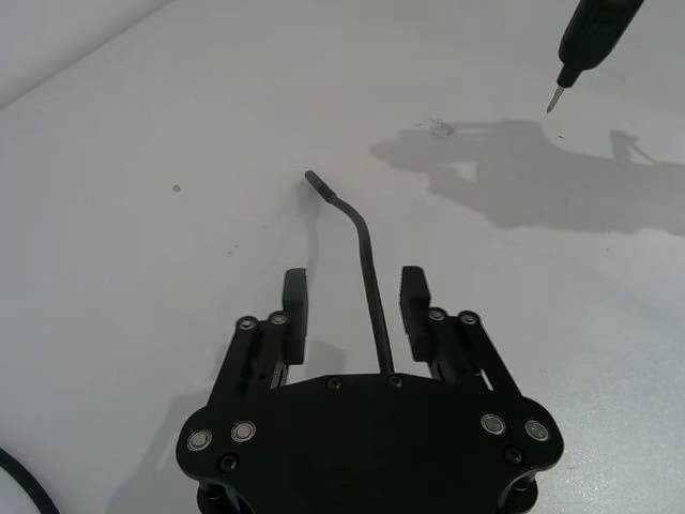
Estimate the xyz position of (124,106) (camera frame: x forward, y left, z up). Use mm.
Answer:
(339, 176, 124)

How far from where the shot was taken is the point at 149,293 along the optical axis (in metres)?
0.252

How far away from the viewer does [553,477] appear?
189 millimetres

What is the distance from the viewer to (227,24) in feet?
1.340

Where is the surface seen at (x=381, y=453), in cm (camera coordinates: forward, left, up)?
(9.3, -0.9, -4.3)

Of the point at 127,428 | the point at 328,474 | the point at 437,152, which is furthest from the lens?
the point at 437,152

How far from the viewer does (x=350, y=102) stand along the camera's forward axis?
337 mm

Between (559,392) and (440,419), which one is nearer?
(440,419)

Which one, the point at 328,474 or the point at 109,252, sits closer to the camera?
the point at 328,474

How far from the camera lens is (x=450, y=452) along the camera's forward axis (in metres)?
0.093

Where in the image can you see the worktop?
[161, 214]

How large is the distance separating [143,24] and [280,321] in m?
0.401

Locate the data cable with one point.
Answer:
[362,237]

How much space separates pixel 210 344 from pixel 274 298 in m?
0.043

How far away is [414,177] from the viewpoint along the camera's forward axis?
29.0 cm

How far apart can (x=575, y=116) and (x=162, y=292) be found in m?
0.323

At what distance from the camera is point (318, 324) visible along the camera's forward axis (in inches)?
9.25

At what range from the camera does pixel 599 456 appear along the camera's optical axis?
0.193 m

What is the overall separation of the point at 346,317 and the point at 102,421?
5.32 inches
